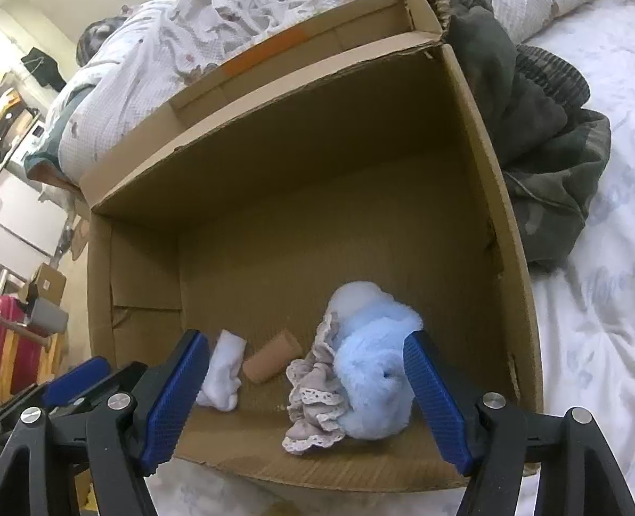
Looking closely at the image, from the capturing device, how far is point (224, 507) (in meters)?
0.208

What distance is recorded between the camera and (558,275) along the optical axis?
7.40 inches

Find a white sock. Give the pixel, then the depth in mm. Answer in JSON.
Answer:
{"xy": [222, 369], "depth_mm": 242}

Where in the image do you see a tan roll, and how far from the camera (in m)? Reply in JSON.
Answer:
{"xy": [271, 354], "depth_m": 0.244}

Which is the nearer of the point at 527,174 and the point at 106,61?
the point at 527,174

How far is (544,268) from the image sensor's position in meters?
0.196

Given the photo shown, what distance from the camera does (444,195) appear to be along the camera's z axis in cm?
20.4

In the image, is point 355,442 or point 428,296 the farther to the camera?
point 428,296

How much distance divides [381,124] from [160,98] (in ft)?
1.449

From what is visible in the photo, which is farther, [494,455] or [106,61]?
[106,61]

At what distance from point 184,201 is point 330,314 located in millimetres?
150

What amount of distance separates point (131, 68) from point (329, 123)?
21.56 inches

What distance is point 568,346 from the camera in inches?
6.45

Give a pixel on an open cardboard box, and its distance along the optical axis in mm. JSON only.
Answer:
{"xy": [311, 138], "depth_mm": 185}

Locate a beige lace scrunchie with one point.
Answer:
(314, 401)

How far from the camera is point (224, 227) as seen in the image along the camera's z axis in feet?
0.942

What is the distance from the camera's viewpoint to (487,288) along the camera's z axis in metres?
0.184

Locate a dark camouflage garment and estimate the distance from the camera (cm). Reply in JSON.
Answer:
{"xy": [540, 148], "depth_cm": 17.1}

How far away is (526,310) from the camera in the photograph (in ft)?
0.309

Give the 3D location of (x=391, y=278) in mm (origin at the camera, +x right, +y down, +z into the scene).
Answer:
(49, 14, 214)

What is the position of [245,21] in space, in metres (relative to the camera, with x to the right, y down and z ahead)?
(-0.170, -0.572, 0.629)

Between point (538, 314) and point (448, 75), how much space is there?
0.540 ft
